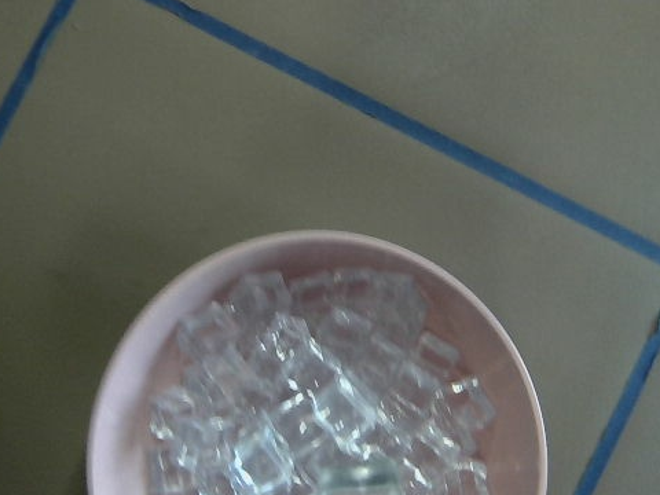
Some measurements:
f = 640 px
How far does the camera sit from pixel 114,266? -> 37 centimeters.
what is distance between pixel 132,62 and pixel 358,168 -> 15 centimeters.
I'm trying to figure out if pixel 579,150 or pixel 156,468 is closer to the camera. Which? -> Pixel 156,468.
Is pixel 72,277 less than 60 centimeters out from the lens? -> Yes.
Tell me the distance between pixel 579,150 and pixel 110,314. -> 30 centimeters.
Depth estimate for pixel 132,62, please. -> 37 centimeters.
